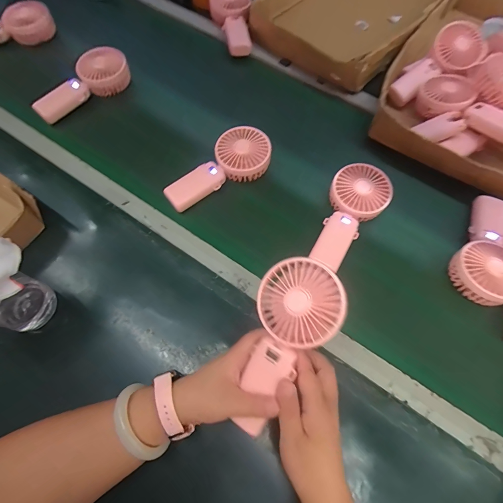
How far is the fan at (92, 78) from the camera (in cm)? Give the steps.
Opposite edges: (31, 106), (127, 60)
True span ≈ 19.7 cm
Span in the image = √((127 − 31)² + (106 − 60)²) = 106 px
Focal length ≈ 310 px
Depth = focal length × true span ÷ span in the image = 310 × 19.7 ÷ 106 = 57.6 cm
